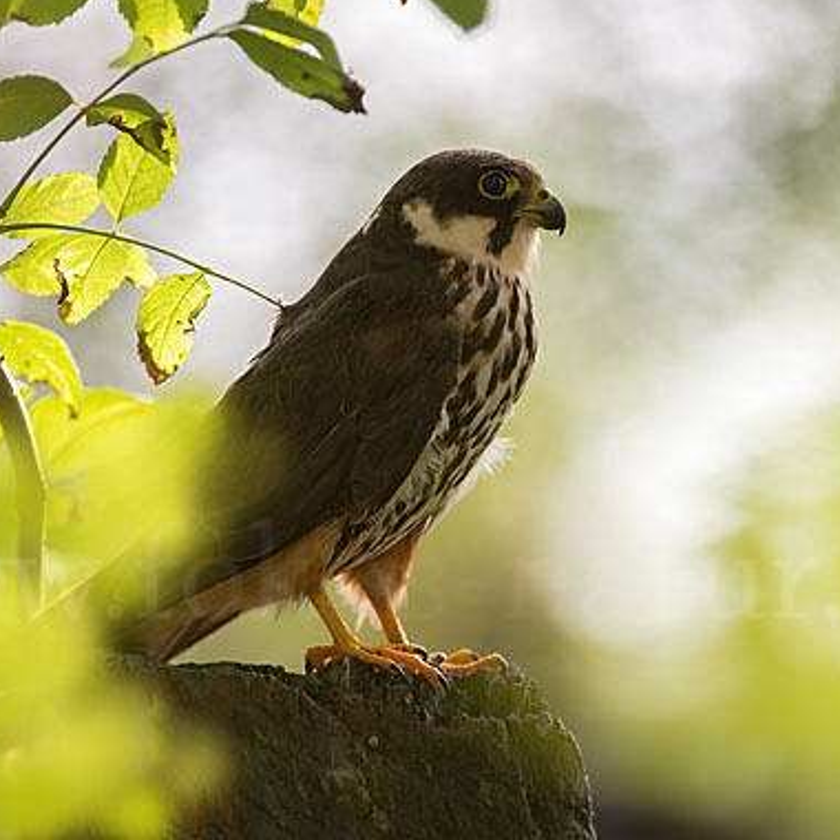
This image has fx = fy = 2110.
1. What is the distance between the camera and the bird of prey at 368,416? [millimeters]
1027 millimetres
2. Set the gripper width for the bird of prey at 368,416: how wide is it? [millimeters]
124 millimetres
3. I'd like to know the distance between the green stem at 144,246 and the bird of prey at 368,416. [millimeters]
232 millimetres
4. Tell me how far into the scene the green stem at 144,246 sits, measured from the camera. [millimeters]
821 millimetres
